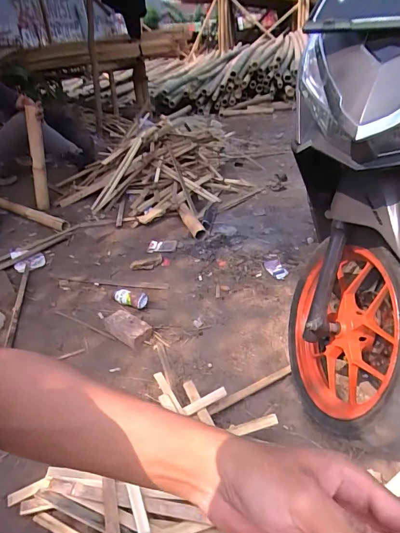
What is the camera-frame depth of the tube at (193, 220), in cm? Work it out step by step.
Edges: (179, 206), (203, 238)
Actual span across the view ≈ 18.5 cm
Span in pixels = √((203 - 179)² + (238 - 206)²) = 40 px
Focal length ≈ 370 px
Depth = focal length · actual span / span in pixels = 370 · 18.5 / 40 = 171.1 cm
